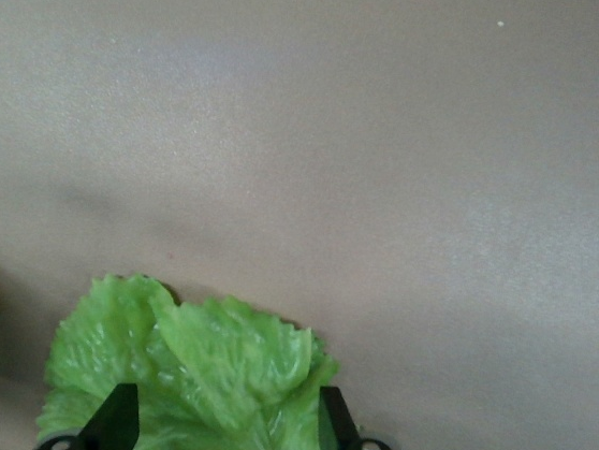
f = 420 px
In the robot's wrist image, does the tool tip move up or down to aim at the lettuce near (228, 377)?
Answer:
The gripper should go up.
